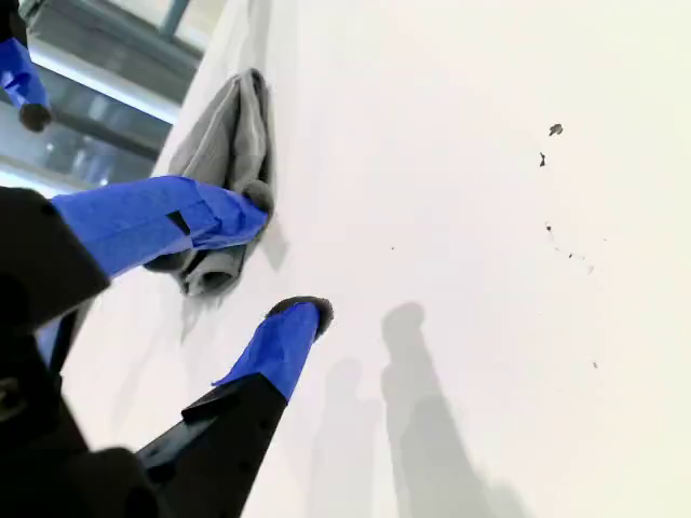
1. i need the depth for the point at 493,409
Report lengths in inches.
about 4.7 in
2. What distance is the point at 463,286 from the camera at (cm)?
about 13.7 cm
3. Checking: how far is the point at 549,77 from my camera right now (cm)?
about 13.3 cm
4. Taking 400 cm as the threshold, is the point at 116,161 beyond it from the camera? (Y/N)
N
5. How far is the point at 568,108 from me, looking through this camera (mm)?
about 125 mm
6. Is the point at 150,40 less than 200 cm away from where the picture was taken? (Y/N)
N
